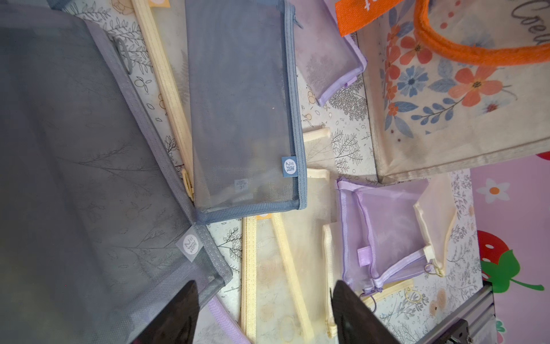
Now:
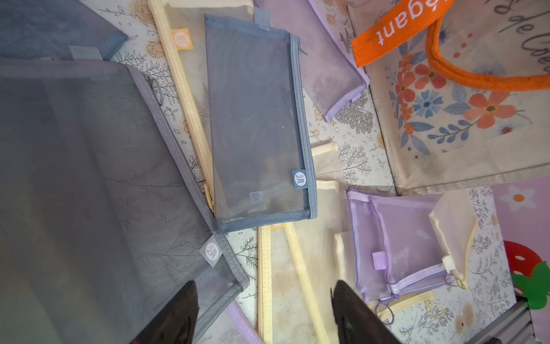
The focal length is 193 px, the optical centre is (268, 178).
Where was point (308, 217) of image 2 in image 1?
[297, 207]
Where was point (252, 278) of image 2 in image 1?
[235, 270]
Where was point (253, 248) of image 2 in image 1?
[237, 239]
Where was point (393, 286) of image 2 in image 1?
[376, 280]
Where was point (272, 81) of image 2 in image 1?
[262, 55]
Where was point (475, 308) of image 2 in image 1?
[448, 293]
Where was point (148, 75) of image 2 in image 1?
[114, 35]
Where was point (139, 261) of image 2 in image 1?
[105, 255]
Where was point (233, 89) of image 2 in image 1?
[217, 60]
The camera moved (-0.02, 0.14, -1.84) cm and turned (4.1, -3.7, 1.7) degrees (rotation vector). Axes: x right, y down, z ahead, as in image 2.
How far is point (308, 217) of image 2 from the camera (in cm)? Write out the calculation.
Same point in image 1: (297, 207)
Lens distortion: small
Corrected for the turn = (297, 207) rotated by (-4.1, 3.7, -1.7) degrees = (311, 221)
Parallax in y = 221 - 217 = 4 px, too small to triangulate
Depth by eye ≈ 23.0 cm
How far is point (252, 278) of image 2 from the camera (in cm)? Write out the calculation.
Same point in image 1: (235, 270)
Lens distortion: small, but non-square pixels can throw off triangulation
Depth by eye ≈ 20.9 cm
